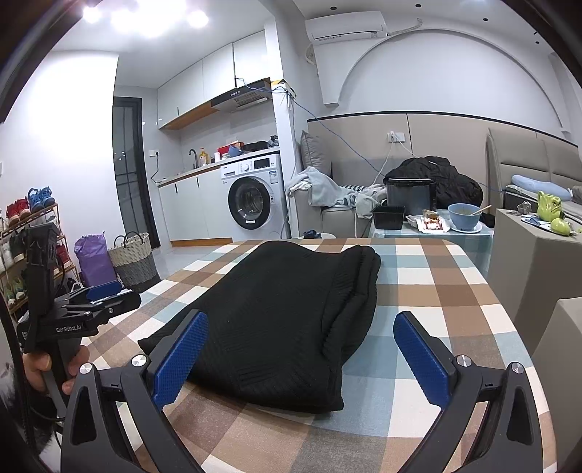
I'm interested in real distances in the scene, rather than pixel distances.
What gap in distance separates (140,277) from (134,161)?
2329 millimetres

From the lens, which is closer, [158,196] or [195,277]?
[195,277]

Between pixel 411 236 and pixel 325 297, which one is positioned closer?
pixel 325 297

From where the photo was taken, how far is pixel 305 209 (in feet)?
6.24

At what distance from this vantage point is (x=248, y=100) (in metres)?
2.32

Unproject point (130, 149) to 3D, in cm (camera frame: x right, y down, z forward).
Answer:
(-256.1, -153.5, 237.2)

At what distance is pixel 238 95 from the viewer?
2.15m

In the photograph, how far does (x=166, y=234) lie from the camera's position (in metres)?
3.10

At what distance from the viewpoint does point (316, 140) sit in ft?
7.29

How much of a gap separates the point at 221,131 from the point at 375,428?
3.49 metres

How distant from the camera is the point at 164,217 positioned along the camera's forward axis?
3.05 meters

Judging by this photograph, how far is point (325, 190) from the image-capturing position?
1.85m

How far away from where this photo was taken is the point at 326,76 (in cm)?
219.3

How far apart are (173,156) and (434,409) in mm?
4095

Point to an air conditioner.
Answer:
[346, 24]

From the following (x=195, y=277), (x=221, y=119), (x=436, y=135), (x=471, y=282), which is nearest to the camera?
(x=471, y=282)

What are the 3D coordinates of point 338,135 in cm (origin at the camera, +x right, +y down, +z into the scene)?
(47.6, -143.1, 247.1)

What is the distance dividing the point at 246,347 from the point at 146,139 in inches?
150.00
